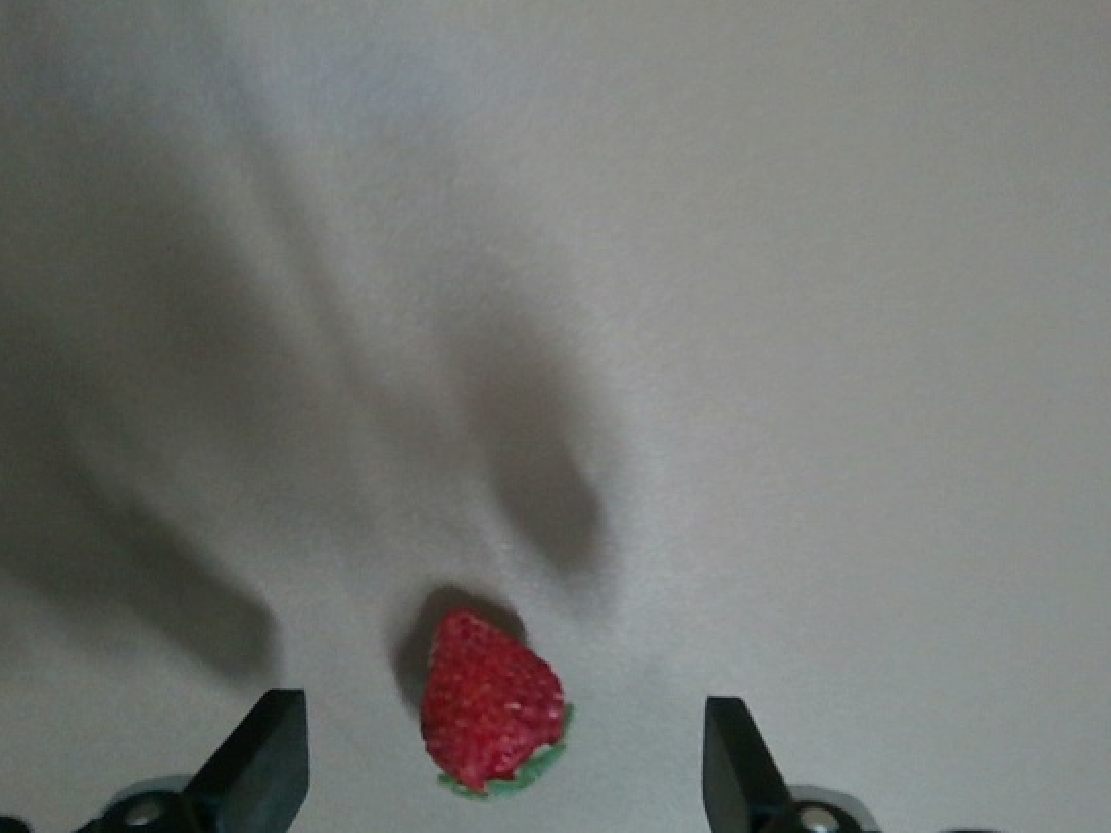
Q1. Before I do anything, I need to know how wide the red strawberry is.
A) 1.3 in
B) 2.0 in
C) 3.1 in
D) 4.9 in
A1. A

